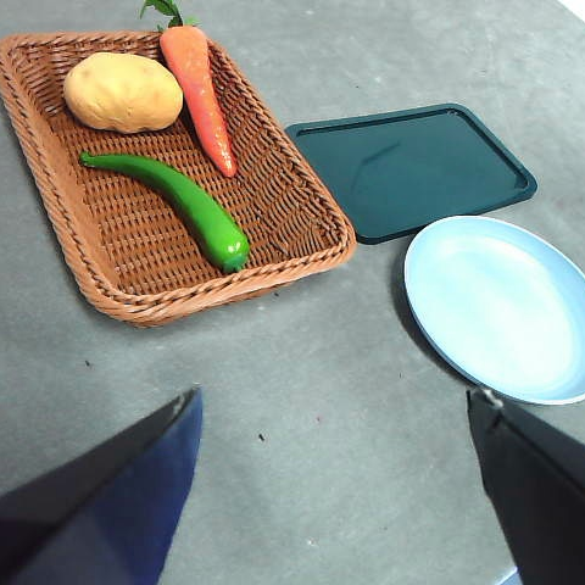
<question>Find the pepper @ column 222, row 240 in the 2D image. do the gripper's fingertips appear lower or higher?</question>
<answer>Lower</answer>
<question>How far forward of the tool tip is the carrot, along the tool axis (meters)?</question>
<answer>0.414 m</answer>
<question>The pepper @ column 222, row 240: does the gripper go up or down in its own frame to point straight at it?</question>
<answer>Down</answer>
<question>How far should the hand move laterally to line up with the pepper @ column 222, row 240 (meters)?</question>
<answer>Left 0.084 m</answer>
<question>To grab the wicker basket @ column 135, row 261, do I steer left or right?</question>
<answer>Left</answer>
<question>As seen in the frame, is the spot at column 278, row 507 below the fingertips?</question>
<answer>Yes</answer>
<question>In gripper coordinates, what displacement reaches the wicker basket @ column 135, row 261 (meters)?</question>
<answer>Left 0.149 m / down 0.049 m / forward 0.275 m</answer>
